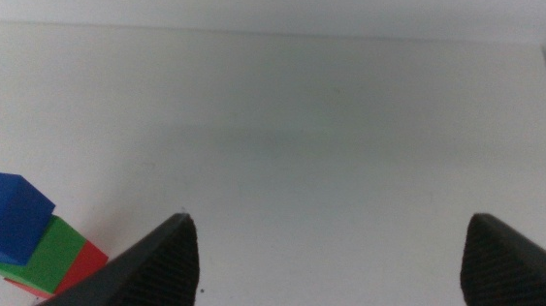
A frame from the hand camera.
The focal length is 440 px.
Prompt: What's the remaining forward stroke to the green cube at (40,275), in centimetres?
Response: 16.8 cm more.

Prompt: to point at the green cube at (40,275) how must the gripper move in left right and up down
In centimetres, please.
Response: Go 20.4 cm to the left and 14.1 cm down.

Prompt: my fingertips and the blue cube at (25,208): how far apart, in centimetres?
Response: Approximately 27.7 cm.

